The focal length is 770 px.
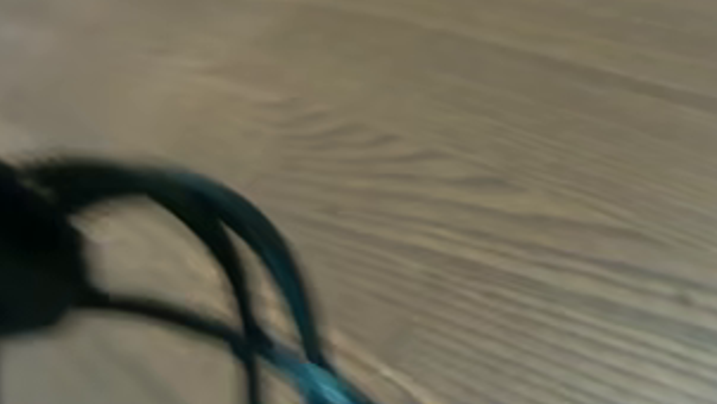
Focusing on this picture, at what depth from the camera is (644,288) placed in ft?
1.12

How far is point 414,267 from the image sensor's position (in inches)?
15.82

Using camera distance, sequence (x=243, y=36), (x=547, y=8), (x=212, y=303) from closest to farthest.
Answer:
(x=212, y=303) → (x=547, y=8) → (x=243, y=36)

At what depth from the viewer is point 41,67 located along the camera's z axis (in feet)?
2.30

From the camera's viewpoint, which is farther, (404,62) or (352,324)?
(404,62)

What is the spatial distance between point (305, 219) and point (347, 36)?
164 millimetres

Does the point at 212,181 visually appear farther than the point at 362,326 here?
Yes

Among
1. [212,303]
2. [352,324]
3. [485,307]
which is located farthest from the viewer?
[212,303]

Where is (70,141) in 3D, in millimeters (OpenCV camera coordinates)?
(-219, -46, 605)

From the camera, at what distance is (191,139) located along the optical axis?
0.55 m

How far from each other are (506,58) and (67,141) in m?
0.34

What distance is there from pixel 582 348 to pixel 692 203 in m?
0.09

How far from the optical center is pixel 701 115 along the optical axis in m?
0.39

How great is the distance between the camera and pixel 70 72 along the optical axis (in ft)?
2.21

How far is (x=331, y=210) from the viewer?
0.45 meters

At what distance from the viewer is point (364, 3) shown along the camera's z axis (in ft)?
1.88

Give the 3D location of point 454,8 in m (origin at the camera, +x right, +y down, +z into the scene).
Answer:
(0.067, -0.132, 0.526)

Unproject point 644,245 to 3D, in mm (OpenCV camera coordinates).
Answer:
(136, 21, 357)

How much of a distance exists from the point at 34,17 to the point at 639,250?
0.64 meters

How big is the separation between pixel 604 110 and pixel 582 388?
0.541 ft

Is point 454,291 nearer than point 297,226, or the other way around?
point 454,291

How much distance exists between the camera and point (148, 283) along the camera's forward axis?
471 millimetres

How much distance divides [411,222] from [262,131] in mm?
148
